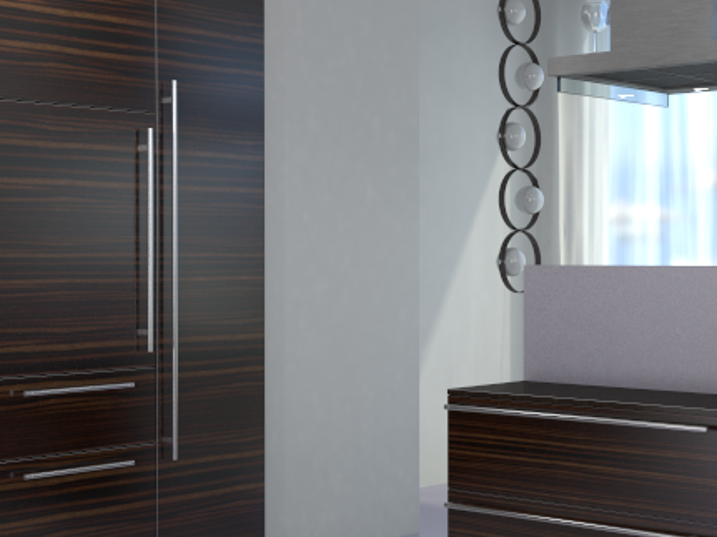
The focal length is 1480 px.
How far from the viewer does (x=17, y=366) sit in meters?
5.33

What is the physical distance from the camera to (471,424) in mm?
5279

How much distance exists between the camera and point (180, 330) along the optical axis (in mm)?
5905

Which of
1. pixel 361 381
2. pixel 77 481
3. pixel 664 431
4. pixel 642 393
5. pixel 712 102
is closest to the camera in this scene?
pixel 664 431

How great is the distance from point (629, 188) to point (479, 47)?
1.23 m

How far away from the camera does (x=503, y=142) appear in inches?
313

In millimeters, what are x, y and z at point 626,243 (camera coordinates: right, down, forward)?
(1598, -149, 8816)

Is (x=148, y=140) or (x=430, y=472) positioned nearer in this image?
(x=148, y=140)

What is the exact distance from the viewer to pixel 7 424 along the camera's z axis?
17.4 feet

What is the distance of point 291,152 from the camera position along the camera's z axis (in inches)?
254

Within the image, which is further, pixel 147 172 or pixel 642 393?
pixel 147 172

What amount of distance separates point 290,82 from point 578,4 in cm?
315

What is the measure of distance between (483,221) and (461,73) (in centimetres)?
90

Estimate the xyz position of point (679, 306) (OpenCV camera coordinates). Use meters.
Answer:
(1.14, 0.14, 5.25)

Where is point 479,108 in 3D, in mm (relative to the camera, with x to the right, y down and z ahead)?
(730, -961, 8879)

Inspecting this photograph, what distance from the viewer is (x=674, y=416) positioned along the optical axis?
4733 mm

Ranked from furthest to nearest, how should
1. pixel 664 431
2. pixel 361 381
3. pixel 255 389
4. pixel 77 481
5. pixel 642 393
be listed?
pixel 361 381, pixel 255 389, pixel 77 481, pixel 642 393, pixel 664 431

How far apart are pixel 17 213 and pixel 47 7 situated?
30.4 inches

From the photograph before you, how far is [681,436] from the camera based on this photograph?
186 inches

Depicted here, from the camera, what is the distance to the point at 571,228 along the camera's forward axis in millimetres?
9051

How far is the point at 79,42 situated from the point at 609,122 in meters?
4.18

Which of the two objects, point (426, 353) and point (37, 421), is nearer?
point (37, 421)

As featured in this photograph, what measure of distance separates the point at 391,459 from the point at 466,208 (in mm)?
2265
